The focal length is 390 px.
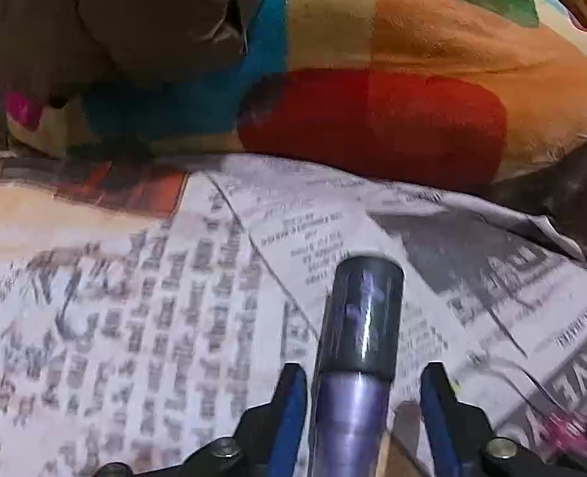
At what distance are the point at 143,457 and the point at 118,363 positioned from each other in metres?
0.036

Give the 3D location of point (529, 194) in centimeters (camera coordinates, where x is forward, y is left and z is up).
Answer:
(23.2, -16.1, 3.4)

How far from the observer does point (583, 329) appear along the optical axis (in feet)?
0.487

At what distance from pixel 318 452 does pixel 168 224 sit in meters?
0.113

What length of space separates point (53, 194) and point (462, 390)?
0.215 meters

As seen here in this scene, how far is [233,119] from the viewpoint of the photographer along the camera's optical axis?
0.838 feet

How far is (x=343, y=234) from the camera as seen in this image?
170 millimetres

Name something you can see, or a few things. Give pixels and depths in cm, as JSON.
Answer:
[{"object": "dark cap", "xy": [355, 363], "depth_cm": 11.1}, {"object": "bedspread", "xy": [67, 325], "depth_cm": 13.6}]

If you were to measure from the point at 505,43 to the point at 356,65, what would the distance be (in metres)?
0.113

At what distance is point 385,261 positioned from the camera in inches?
5.20

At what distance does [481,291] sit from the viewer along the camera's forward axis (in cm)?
15.8

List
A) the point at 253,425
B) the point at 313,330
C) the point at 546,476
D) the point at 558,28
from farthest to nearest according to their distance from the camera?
the point at 558,28, the point at 313,330, the point at 253,425, the point at 546,476

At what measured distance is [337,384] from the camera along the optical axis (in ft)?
0.361

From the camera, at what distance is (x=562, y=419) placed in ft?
0.396

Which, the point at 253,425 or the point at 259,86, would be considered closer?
the point at 253,425

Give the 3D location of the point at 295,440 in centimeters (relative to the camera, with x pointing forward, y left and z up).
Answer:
(9.2, 0.1, -5.2)

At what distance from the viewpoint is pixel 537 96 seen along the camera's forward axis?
8.49 inches
